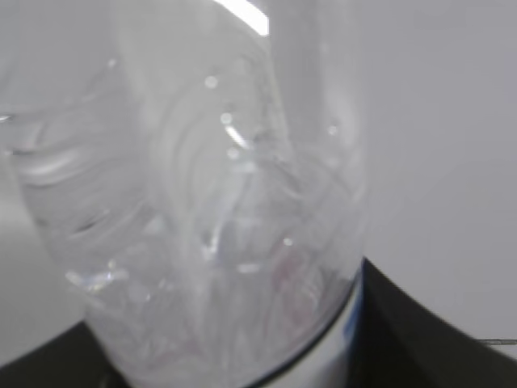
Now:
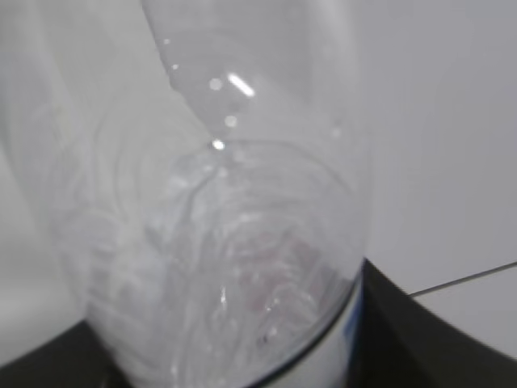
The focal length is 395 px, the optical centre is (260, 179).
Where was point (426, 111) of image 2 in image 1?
[413, 167]
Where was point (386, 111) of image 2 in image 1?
[378, 155]
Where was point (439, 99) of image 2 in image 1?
[428, 160]
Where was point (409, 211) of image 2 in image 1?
[369, 254]
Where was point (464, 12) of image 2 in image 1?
[475, 91]
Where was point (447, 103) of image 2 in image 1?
[434, 167]
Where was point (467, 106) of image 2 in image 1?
[451, 175]
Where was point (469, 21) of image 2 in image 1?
[477, 100]
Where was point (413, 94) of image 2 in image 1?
[406, 149]
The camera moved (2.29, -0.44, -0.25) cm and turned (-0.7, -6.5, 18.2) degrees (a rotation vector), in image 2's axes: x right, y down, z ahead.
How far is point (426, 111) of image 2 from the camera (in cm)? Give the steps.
In image 1: (413, 167)
Lens distortion: small
With the camera's turn undone = (413, 167) rotated by (0.7, 6.5, -18.2) degrees = (454, 105)
Shift in x = 454 − 426 = 28 px
Pixels from centre = 454 − 260 = 194 px
Depth = (focal length × move right − pixels from centre × move ahead) ÷ shift = (395 × 2.29 − 194 × (-0.25)) ÷ 28 = (904.55 − (-48.5)) ÷ 28 = 953.05 ÷ 28 = 34.0 cm
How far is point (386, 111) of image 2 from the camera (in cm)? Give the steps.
In image 1: (378, 155)
Lens distortion: small
With the camera's turn undone = (378, 155) rotated by (0.7, 6.5, -18.2) degrees = (413, 105)
Shift in x = 413 − 386 = 27 px
Pixels from centre = 413 − 260 = 153 px
Depth = (focal length × move right − pixels from centre × move ahead) ÷ shift = (395 × 2.29 − 153 × (-0.25)) ÷ 27 = (904.55 − (-38.25)) ÷ 27 = 942.8 ÷ 27 = 34.9 cm
